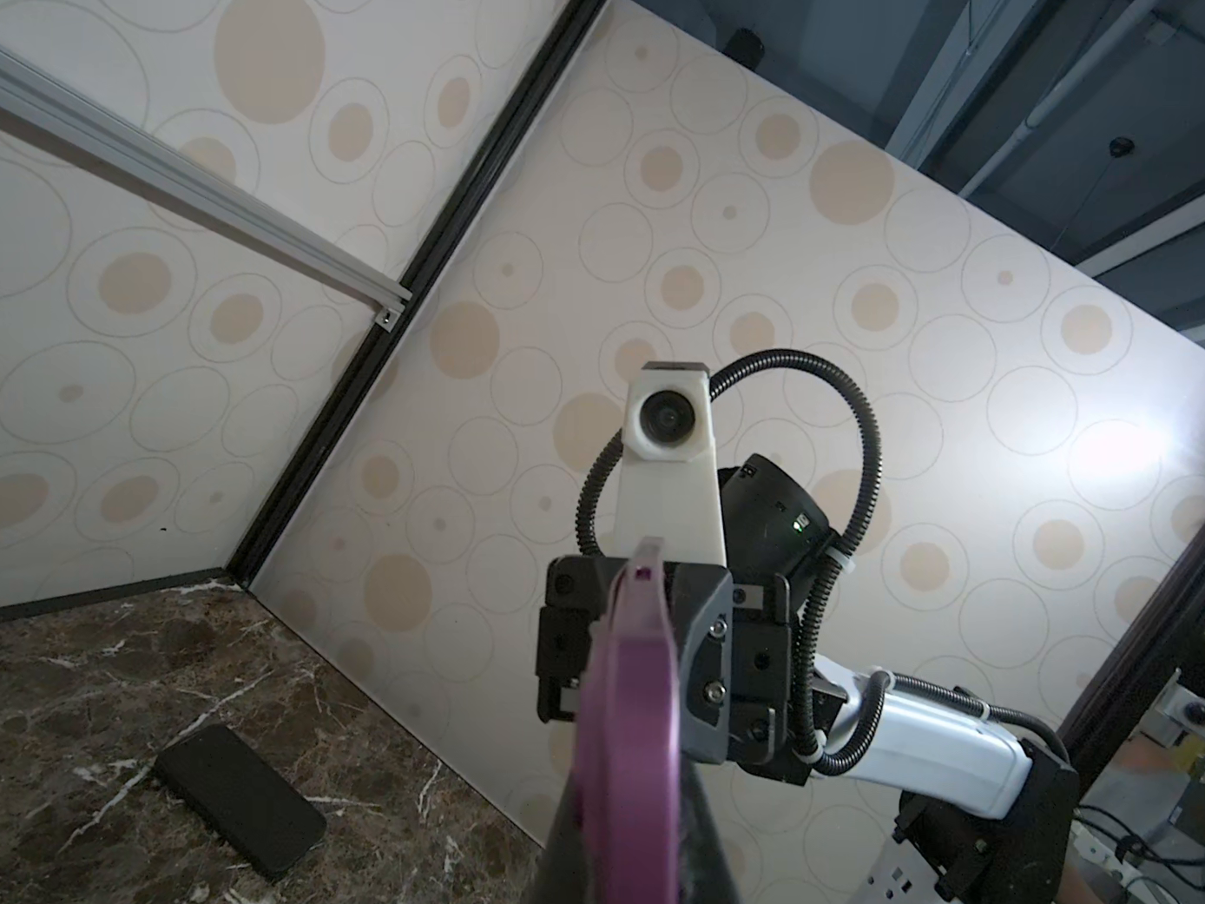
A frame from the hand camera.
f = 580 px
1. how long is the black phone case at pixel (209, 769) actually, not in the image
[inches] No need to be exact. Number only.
6
